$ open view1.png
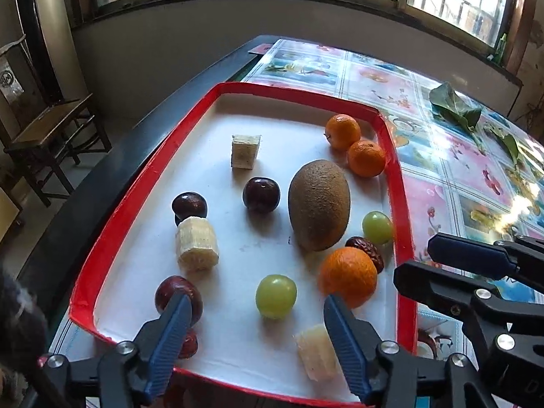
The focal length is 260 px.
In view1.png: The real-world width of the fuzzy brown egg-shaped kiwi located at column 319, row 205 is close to four centimetres.
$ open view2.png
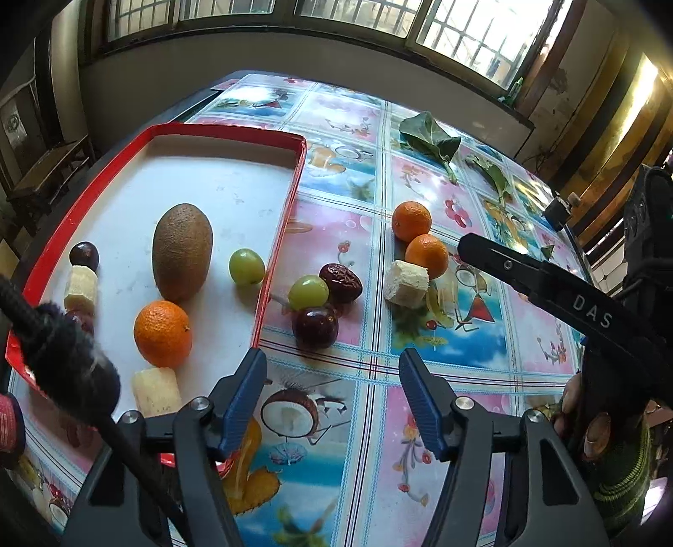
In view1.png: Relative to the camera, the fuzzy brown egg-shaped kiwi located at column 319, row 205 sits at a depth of fifteen centimetres.
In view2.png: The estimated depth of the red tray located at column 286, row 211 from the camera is seventeen centimetres.
